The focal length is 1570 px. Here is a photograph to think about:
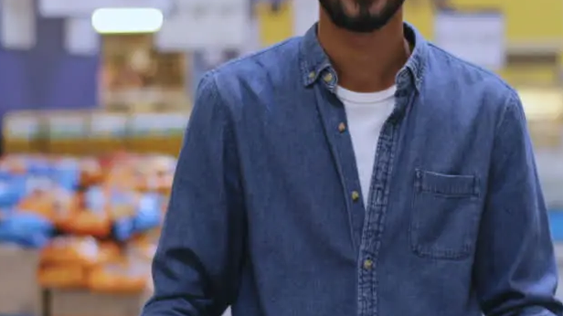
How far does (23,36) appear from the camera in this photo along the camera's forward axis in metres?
10.9

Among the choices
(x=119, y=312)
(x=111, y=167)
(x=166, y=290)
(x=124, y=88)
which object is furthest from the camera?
(x=124, y=88)

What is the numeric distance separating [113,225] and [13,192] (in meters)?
0.42

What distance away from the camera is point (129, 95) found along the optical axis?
15263 millimetres

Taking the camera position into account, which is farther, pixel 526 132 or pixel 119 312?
pixel 119 312

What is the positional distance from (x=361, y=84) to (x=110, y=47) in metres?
15.7

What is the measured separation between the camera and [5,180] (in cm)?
639

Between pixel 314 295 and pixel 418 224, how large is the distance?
17 cm

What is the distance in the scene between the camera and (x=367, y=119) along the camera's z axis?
7.24 ft

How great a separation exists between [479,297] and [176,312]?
1.44 ft

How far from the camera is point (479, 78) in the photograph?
7.42ft

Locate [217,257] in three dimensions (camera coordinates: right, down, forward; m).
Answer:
(-0.09, 0.14, 2.19)

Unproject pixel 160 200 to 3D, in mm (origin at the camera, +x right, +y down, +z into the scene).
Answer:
(-504, 177, 6544)

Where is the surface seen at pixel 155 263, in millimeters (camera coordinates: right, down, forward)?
(-178, 149, 2225)

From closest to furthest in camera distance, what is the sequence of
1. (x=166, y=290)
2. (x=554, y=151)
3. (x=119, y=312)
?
(x=166, y=290)
(x=119, y=312)
(x=554, y=151)

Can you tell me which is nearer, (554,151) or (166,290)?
(166,290)

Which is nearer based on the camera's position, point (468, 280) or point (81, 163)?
point (468, 280)

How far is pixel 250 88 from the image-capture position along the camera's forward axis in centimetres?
224

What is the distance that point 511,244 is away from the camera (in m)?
2.19

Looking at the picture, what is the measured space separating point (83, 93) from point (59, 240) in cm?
655

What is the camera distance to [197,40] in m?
11.7

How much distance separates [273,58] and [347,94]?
0.43ft

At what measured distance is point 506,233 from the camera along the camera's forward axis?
2.19 m
